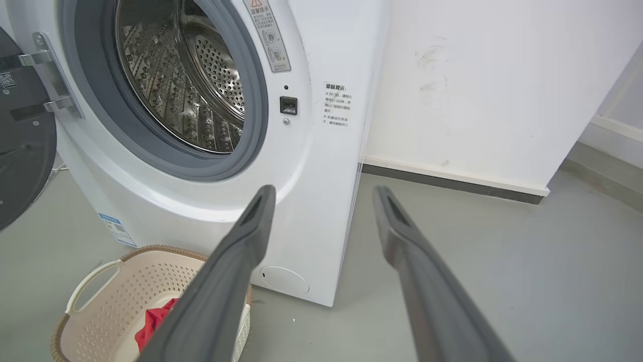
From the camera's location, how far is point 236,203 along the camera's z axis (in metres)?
0.456

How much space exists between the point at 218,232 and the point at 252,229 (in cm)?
45.1

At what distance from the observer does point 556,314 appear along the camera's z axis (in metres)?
0.577

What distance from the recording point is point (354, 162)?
0.318 metres

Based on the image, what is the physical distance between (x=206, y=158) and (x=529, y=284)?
876mm

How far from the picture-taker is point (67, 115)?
426mm

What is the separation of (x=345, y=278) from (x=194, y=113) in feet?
2.038

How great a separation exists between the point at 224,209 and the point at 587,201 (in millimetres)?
1328

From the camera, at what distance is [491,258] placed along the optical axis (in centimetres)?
71.1

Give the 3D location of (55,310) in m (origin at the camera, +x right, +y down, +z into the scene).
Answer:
(-0.616, 0.312, 0.534)

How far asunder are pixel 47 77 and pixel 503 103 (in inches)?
42.93

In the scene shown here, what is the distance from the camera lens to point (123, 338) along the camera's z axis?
499 millimetres

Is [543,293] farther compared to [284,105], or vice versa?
[543,293]

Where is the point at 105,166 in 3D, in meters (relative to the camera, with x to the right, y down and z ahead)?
(-0.424, -0.023, 0.476)

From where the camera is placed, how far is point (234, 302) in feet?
0.218

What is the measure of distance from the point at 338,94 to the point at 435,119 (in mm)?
690

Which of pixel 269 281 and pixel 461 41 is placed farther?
pixel 461 41

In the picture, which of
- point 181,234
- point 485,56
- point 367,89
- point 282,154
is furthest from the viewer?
point 485,56

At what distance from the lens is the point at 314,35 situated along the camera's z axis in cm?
24.4

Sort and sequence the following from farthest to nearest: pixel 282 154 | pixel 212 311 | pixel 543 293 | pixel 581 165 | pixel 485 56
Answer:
pixel 581 165, pixel 485 56, pixel 543 293, pixel 282 154, pixel 212 311

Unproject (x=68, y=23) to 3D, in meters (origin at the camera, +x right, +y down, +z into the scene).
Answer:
(-0.360, -0.220, 0.329)

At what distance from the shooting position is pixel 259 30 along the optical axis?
273mm

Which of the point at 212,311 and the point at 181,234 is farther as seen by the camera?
the point at 181,234
